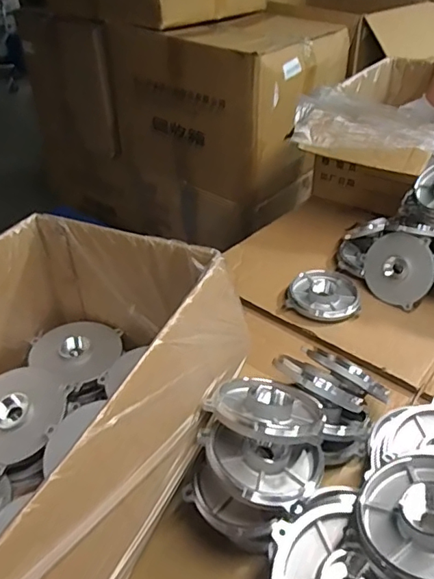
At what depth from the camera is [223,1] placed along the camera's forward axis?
4.989 ft

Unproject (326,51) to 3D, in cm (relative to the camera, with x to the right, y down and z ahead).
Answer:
(32.2, -70.3, 146.3)

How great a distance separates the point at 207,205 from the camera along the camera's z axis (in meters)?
1.653

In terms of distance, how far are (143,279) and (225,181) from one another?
966 millimetres

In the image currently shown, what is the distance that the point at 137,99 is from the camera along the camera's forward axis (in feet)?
5.382

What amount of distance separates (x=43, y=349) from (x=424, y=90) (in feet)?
3.641

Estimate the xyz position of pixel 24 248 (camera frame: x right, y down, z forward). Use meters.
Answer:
(-0.236, -0.052, 0.647)

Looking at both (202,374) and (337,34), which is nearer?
(202,374)

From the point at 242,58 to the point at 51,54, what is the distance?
84.7 cm

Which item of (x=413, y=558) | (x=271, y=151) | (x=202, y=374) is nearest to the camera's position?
(x=413, y=558)

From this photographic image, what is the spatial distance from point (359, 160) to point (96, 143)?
122.6 cm

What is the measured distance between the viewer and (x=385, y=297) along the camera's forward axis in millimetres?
817

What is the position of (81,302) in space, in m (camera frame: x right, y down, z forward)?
(-0.185, 0.016, 0.721)

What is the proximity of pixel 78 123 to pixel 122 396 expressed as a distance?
5.345 ft

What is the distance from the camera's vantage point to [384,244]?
0.812 m

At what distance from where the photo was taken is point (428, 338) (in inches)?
29.79

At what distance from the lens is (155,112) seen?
158.7cm

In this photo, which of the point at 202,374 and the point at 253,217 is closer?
the point at 202,374

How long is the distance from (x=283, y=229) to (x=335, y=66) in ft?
2.600

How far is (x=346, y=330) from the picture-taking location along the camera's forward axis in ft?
2.549

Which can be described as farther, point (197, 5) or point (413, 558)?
point (197, 5)

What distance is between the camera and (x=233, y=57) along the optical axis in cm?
127.2

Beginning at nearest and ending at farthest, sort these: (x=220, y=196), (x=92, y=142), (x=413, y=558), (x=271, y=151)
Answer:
(x=413, y=558)
(x=271, y=151)
(x=220, y=196)
(x=92, y=142)
